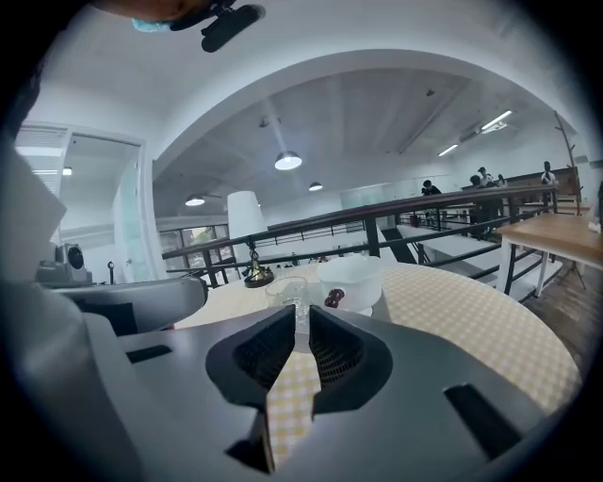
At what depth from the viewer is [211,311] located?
1.247ft

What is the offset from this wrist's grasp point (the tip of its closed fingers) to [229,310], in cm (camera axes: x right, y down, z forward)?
(-22.3, 17.1, 27.4)

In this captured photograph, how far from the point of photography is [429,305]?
0.739 feet

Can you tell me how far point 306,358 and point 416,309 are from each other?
23.7 cm

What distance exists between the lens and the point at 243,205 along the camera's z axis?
1.671ft

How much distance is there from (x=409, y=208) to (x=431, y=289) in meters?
0.524

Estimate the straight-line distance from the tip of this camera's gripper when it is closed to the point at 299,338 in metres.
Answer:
0.173

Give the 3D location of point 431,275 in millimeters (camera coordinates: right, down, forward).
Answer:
(375, 112, 327)

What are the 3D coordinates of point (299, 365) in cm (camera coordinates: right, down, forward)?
(-0.8, 20.0, 17.7)

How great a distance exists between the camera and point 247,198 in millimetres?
519

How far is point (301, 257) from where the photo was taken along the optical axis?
84.2cm

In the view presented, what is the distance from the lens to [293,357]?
195mm

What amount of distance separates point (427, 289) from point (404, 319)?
133 mm

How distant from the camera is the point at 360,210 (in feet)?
2.343

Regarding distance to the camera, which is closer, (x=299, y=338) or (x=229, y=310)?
(x=299, y=338)

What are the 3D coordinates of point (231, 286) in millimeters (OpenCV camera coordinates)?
(-323, 219, 571)

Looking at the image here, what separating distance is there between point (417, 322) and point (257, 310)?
383mm

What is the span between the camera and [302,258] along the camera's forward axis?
0.840 meters

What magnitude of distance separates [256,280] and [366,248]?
59.7cm

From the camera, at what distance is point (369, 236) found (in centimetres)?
75.7

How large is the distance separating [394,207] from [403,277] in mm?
432
